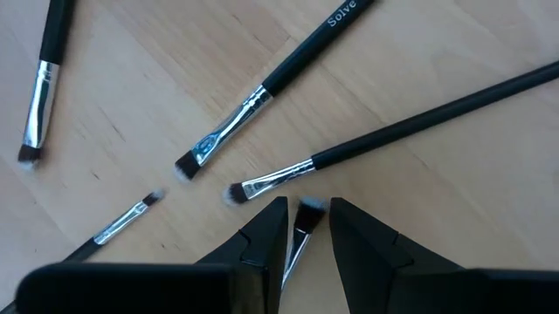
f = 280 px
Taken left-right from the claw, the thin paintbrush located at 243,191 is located 3 centimetres to the left.
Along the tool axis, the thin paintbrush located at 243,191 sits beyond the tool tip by 1 centimetre.
